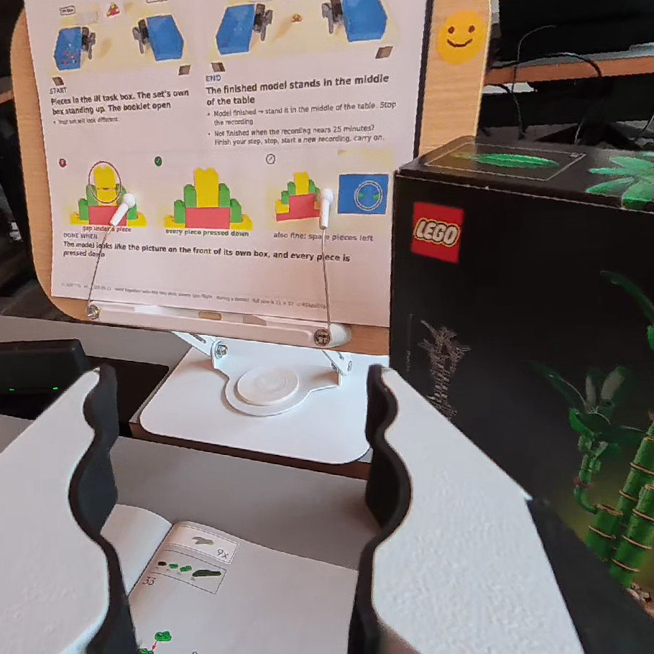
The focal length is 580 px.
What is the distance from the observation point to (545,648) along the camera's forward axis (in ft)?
0.221

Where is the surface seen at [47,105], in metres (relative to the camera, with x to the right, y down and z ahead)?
(-0.213, -0.162, 0.441)

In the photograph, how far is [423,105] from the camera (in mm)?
371

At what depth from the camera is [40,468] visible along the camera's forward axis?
0.090m

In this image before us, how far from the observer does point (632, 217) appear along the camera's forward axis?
9.01 inches

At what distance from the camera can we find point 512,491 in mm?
95

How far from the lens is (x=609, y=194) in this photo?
0.235 meters

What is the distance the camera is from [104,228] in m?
0.445

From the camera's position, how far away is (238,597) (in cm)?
37.2

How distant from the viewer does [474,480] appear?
3.80 inches
